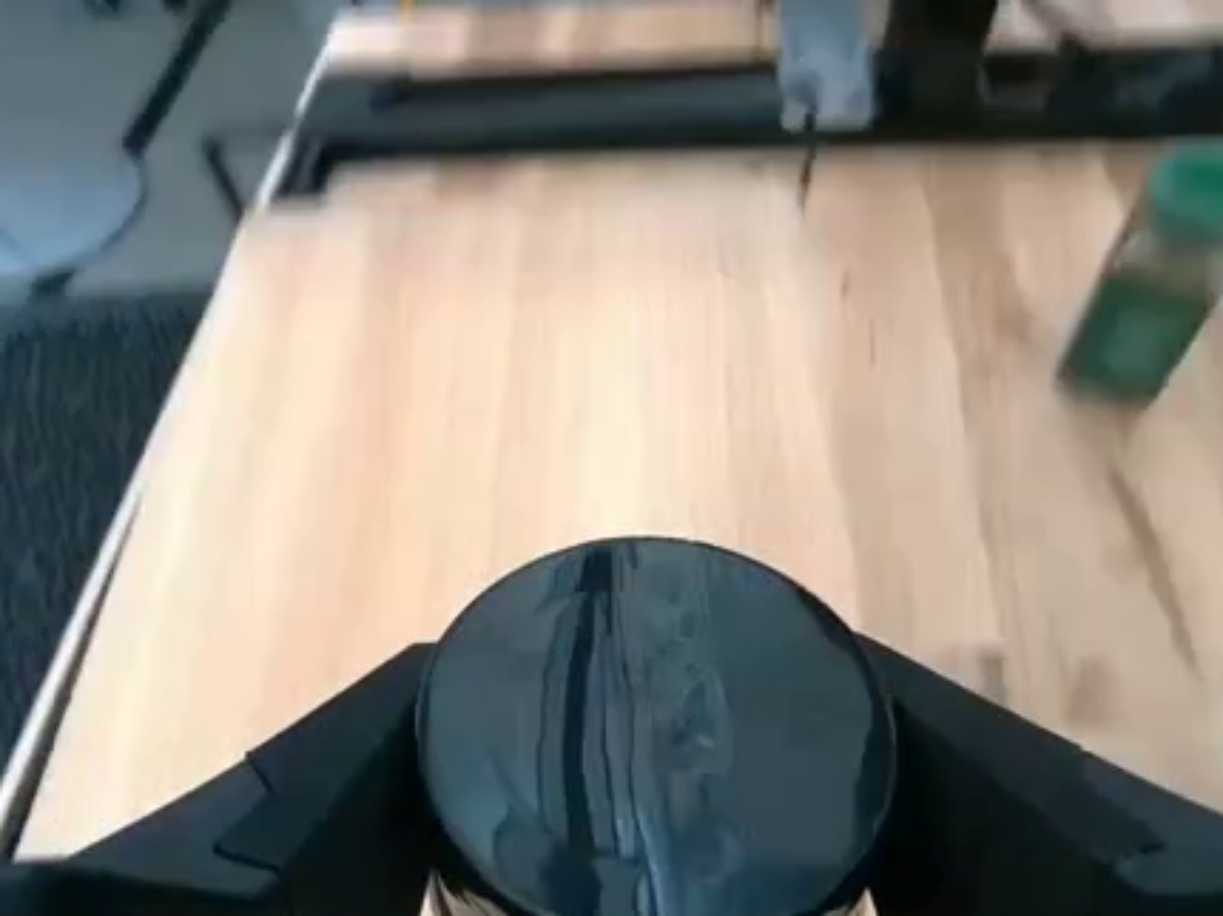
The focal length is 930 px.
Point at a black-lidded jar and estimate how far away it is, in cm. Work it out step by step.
Location: (658, 735)
Edges: (425, 780), (891, 780)
Size in pixels = 891 - 425 = 466 px
Actual size ≈ 4.2 cm
Distance = focal length · actual size / size in pixels = 930 · 4.2 / 466 = 8.4 cm
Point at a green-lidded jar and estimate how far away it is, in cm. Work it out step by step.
Location: (1210, 194)
Edges: (1116, 248), (1218, 299)
Size in pixels = √((1218 - 1116)² + (299 - 248)²) = 114 px
Actual size ≈ 4.3 cm
Distance = focal length · actual size / size in pixels = 930 · 4.3 / 114 = 35.1 cm
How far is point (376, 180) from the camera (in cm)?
57.0
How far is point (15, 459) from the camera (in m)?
0.673
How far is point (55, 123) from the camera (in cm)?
200.6
